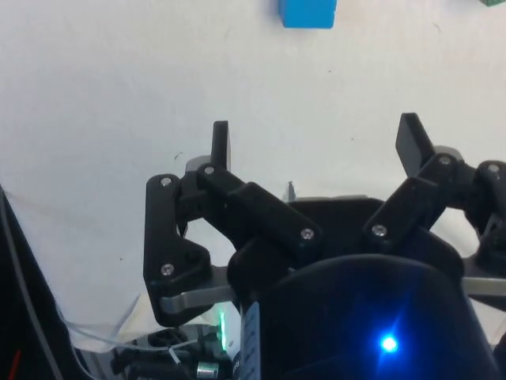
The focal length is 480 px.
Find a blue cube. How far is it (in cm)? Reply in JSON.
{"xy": [299, 13], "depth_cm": 45.8}
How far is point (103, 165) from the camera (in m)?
0.617
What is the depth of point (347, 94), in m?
0.572
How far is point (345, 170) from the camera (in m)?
0.645
